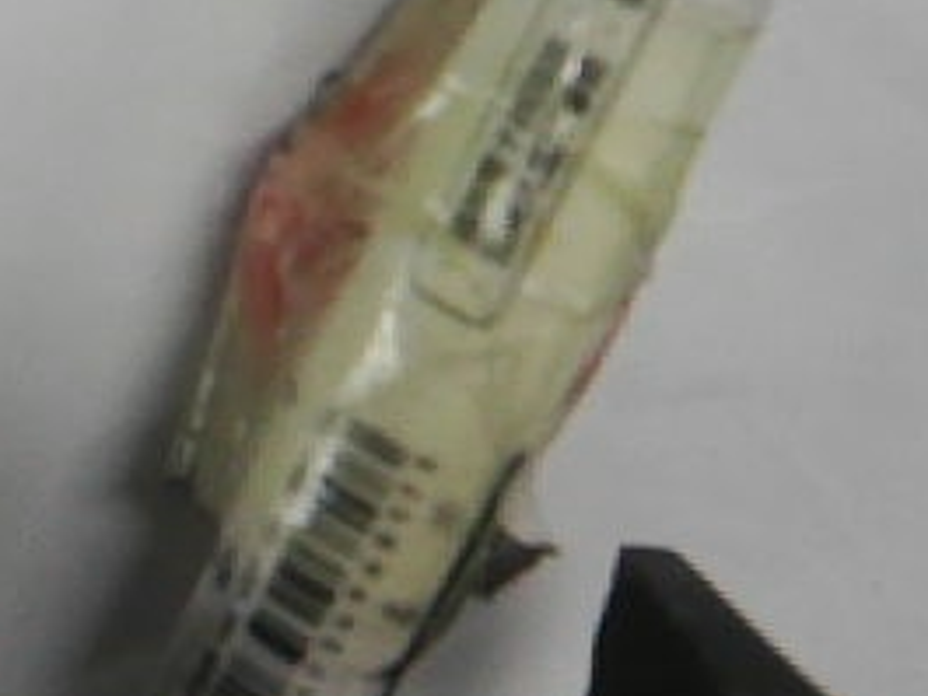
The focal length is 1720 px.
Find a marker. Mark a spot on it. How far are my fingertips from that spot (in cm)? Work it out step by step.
Where the fingertips would meet: pixel (266, 665), depth ≈ 11.6 cm
Marker: pixel (453, 229), depth ≈ 10.3 cm
Ahead = object depth − fingertip depth = 10.3 − 11.6 = -1.3 cm
Right of the fingertips ≈ 1.1 cm
Down from the fingertips ≈ -3.0 cm
Total distance = √(ahead² + right² + down²) = √((-1.3)² + 1.1² + (-3.0)²) = 3.4 cm
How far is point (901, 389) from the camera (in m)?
0.14
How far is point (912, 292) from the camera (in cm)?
14.1
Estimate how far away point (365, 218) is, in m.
0.11
